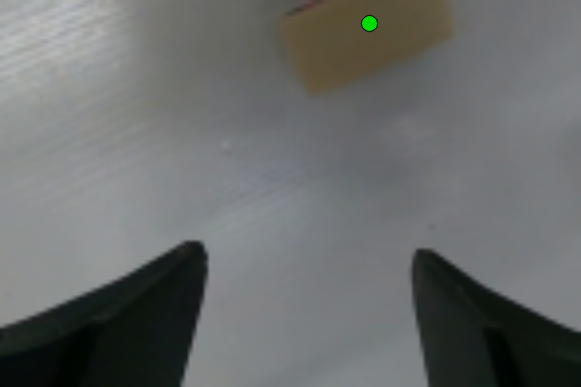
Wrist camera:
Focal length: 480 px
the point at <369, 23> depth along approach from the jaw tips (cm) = 7.8
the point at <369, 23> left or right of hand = right
